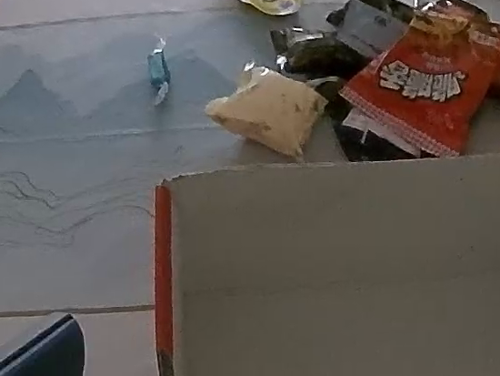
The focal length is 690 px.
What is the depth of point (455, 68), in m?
0.481
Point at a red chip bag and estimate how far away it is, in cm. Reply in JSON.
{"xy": [434, 91], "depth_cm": 48.1}
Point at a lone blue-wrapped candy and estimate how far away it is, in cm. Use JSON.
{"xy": [156, 70], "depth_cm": 53.3}
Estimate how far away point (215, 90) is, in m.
0.530
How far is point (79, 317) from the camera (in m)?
0.398
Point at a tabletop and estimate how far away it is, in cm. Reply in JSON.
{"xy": [56, 132], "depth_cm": 49.4}
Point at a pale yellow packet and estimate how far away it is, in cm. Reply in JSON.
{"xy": [265, 114], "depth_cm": 47.7}
